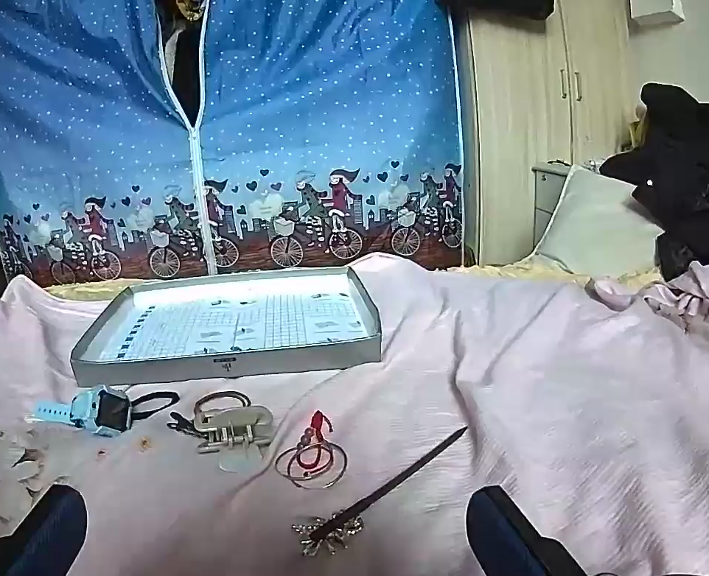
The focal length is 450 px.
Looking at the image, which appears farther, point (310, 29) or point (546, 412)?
point (310, 29)

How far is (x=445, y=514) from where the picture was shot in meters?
0.26

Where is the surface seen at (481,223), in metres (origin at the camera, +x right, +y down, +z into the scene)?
(0.416, -0.216, 1.431)

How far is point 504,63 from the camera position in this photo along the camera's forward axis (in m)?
1.27

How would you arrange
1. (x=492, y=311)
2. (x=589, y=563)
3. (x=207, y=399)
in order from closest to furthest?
1. (x=589, y=563)
2. (x=207, y=399)
3. (x=492, y=311)

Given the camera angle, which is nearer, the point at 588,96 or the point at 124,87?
the point at 124,87

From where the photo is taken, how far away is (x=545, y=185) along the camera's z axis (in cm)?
133.4

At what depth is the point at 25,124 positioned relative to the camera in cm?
107.4

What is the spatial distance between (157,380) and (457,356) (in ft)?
1.05

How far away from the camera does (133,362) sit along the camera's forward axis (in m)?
0.42

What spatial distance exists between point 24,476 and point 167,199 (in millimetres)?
1081

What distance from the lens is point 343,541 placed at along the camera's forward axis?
0.780 ft

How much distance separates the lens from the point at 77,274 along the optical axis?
123.2 cm

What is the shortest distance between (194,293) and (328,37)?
0.90m

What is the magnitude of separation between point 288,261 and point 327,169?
0.29 metres

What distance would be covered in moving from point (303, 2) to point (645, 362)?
121.1 cm

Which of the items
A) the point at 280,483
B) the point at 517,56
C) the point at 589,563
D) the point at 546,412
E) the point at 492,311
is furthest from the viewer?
the point at 517,56

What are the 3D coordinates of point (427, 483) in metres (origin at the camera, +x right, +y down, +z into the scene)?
(0.053, 0.131, 0.288)

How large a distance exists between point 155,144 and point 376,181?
2.083 feet

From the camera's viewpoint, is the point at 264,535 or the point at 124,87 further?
the point at 124,87

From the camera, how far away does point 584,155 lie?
4.516 feet

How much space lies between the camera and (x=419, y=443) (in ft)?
1.10

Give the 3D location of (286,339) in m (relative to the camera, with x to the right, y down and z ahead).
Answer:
(-0.080, 0.060, 0.524)
